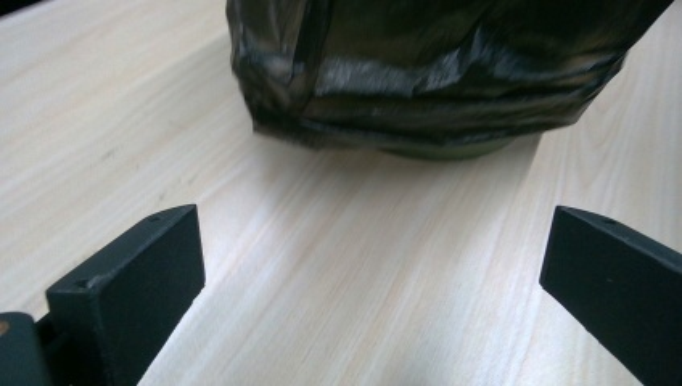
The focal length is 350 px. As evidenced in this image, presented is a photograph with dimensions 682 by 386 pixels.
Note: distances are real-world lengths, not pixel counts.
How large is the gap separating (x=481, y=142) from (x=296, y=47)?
0.123 meters

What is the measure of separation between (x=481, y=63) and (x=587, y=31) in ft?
0.148

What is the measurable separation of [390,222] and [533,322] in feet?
0.277

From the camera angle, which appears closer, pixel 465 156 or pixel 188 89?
pixel 465 156

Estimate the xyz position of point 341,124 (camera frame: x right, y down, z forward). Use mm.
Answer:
(0, -33, 166)

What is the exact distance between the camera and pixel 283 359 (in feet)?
0.504

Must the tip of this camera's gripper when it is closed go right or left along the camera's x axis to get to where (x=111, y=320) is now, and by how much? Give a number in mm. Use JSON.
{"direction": "left", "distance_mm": 47}

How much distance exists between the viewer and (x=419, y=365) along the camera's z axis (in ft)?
0.500

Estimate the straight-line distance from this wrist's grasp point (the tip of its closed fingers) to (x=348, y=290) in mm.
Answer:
73

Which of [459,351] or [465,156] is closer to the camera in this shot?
[459,351]

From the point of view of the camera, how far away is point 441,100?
6.31 inches

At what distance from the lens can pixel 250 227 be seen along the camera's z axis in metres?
0.196

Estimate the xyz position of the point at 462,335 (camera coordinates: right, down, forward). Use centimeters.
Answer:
(5.6, 6.6, 16.0)

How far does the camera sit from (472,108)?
0.539 ft

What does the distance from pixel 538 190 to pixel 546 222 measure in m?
0.024

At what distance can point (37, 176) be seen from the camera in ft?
0.717

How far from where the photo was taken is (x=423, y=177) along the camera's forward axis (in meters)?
0.219

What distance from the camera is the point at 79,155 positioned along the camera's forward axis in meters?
0.230

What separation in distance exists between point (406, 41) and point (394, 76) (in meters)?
0.015

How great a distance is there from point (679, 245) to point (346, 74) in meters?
0.202

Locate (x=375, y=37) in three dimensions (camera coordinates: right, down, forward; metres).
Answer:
(0.014, -0.061, 0.138)

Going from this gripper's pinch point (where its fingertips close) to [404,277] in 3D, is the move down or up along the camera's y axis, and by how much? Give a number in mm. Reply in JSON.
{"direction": "down", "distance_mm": 35}

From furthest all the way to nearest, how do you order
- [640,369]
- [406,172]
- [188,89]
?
[188,89] → [406,172] → [640,369]

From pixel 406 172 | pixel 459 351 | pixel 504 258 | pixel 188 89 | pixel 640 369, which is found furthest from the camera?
pixel 188 89

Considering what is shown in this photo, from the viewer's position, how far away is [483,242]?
0.627 feet

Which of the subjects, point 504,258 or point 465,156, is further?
point 465,156

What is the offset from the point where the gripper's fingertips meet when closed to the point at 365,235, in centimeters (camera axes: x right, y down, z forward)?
(0.4, 1.6, 8.0)
